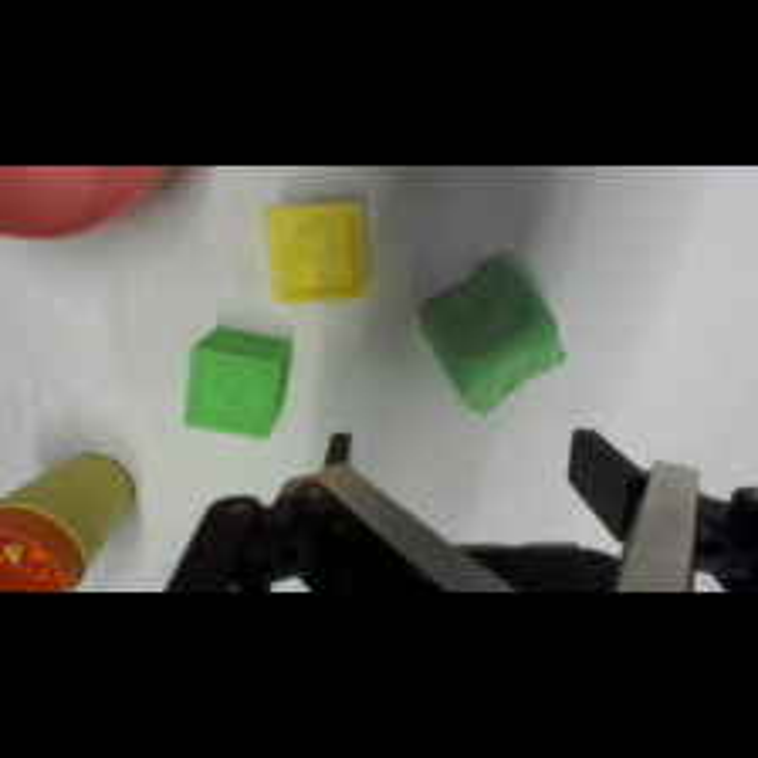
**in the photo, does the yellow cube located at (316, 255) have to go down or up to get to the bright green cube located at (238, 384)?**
down

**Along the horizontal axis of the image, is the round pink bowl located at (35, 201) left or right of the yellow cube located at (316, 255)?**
left

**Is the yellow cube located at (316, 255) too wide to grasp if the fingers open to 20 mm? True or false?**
true

